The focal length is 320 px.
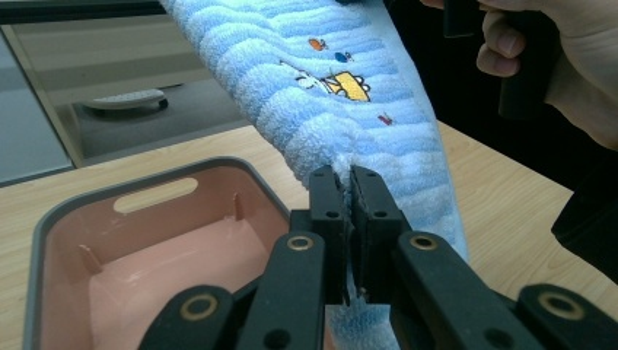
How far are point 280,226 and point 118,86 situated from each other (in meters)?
1.28

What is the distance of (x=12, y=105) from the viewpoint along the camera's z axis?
3.525 ft

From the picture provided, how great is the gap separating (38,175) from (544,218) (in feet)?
5.21

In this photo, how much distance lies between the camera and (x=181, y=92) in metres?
2.00

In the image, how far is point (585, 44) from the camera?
143 millimetres

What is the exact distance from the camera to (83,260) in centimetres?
31.1

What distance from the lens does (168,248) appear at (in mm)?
355

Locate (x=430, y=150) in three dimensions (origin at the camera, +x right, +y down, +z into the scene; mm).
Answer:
(66, -13, 172)

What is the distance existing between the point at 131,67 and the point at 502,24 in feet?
4.58

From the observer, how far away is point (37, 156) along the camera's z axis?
1.19 metres

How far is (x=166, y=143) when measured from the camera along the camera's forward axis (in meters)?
1.55

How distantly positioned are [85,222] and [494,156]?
588 mm

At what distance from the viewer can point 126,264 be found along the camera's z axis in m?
0.34

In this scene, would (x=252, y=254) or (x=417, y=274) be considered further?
(x=252, y=254)

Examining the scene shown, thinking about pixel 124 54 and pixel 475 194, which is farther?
pixel 124 54

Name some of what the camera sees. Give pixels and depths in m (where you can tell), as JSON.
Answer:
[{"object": "tub", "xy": [72, 225], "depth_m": 0.294}, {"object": "terry cloth", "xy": [343, 94]}]

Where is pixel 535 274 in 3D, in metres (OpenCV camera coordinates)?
(0.253, 0.111, 0.350)

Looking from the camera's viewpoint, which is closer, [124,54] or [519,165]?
[519,165]
